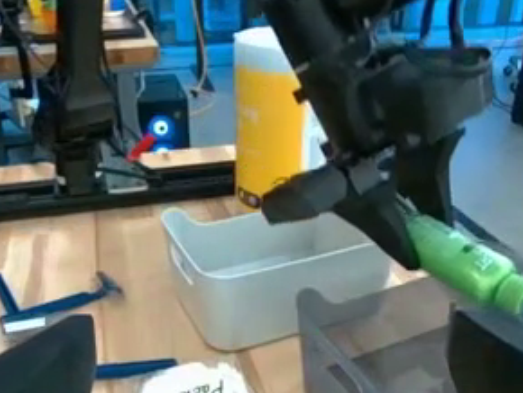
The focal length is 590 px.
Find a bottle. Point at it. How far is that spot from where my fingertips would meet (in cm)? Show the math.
Where the fingertips would meet: pixel (286, 346), depth ≈ 10.9 cm
Bottle: pixel (467, 267), depth ≈ 36.8 cm
Ahead = object depth - fingertip depth = 36.8 - 10.9 = 25.9 cm
Right of the fingertips ≈ 13.9 cm
Down from the fingertips ≈ -0.5 cm
Total distance = sqrt(ahead^2 + right^2 + down^2) = sqrt(25.9^2 + 13.9^2 + (-0.5)^2) = 29.4 cm
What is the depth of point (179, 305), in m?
0.561
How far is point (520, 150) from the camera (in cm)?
337.1
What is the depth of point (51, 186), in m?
0.768
